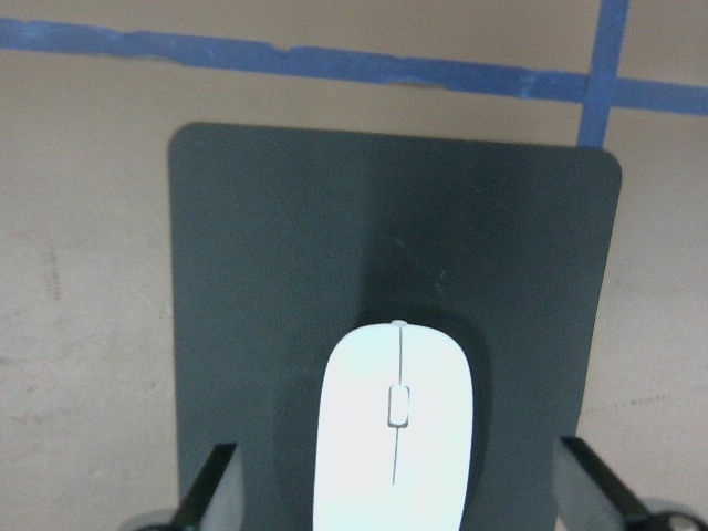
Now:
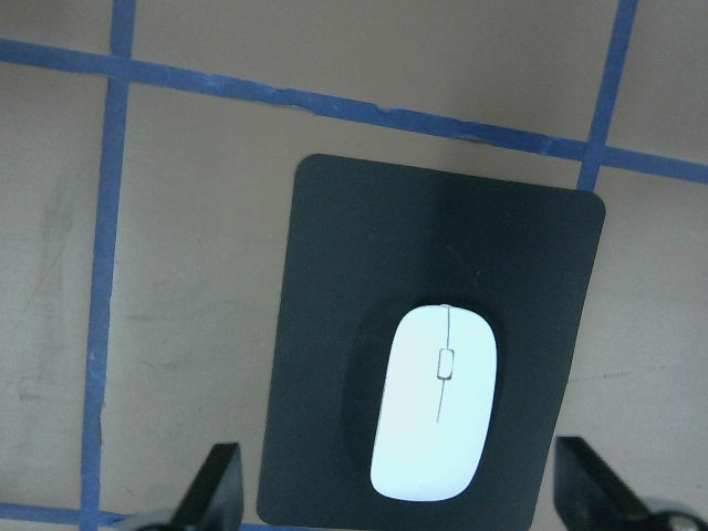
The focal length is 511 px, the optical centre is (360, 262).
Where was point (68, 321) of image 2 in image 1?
out of view
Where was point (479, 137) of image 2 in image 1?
[426, 80]
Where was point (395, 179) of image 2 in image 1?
[310, 150]
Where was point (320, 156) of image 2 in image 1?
[199, 126]
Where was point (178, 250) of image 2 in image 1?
[25, 270]
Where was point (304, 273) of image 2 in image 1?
[199, 290]
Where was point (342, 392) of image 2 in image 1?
[271, 441]
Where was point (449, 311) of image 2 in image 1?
[402, 332]
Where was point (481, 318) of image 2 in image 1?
[449, 337]
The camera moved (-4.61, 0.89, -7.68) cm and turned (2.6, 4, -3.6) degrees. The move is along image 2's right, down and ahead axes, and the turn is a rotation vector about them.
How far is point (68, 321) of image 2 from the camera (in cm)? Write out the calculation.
Match in image 1: out of view, so can't triangulate
Depth by eye ≈ 25.8 cm
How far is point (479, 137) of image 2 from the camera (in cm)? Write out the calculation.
Match in image 1: (426, 80)
Lens distortion: small
Corrected for the turn = (426, 80) rotated by (-2.6, -4, 3.6) degrees = (400, 110)
Disparity in x = 400 − 479 = -79 px
Pixels from centre = 400 − 360 = 40 px
Depth = (focal length × move right − pixels from centre × move ahead) ÷ disparity = (511 × (-4.61) − 40 × (-7.68)) ÷ (-79) = (-2355.71 − (-307.2)) ÷ (-79) = -2048.51 ÷ (-79) = 25.9 cm
